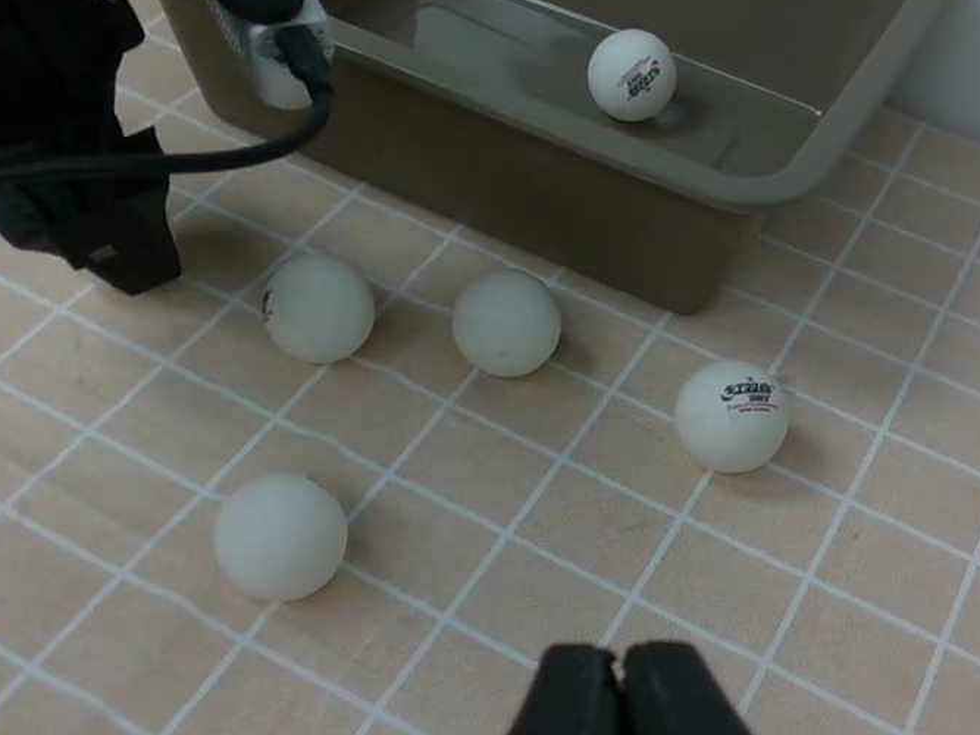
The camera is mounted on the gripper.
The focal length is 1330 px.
To fit around the matte white plastic ball near (x=278, y=521), the fingers should spread 39 millimeters.
The camera is separated from the matte white plastic ball near (x=278, y=521) by 402 millimeters.
